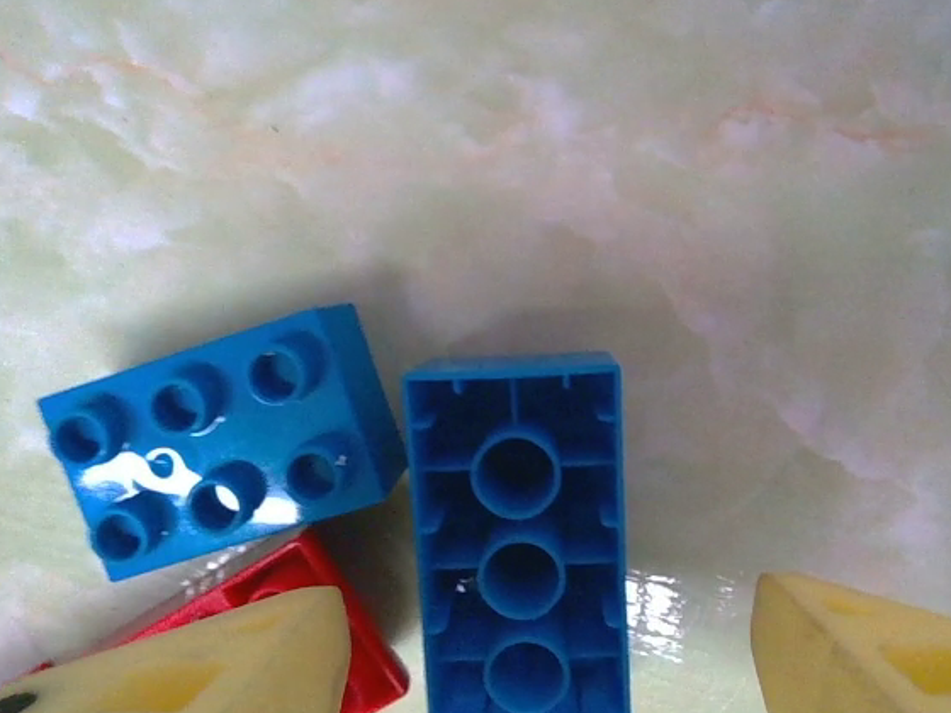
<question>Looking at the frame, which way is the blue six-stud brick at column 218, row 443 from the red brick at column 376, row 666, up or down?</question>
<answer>up</answer>
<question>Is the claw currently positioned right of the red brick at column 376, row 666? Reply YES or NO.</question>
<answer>YES</answer>
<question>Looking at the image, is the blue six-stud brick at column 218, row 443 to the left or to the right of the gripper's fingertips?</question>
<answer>left</answer>
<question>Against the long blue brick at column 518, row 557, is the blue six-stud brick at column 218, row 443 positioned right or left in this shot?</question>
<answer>left</answer>
